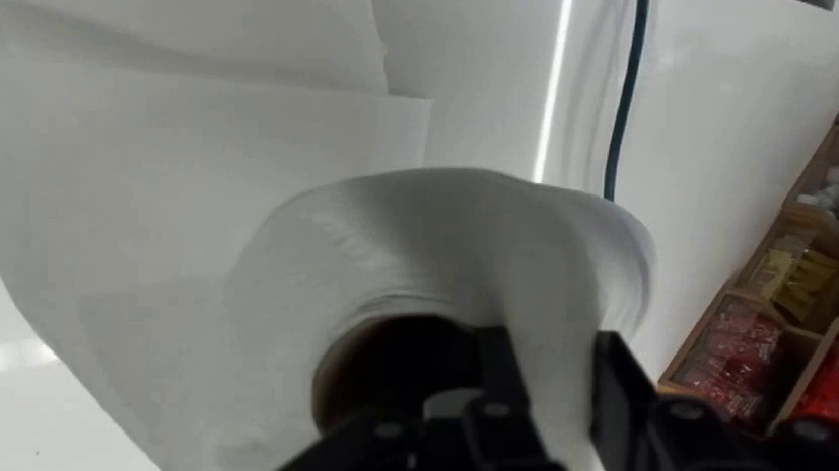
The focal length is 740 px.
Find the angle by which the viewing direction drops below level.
40°.
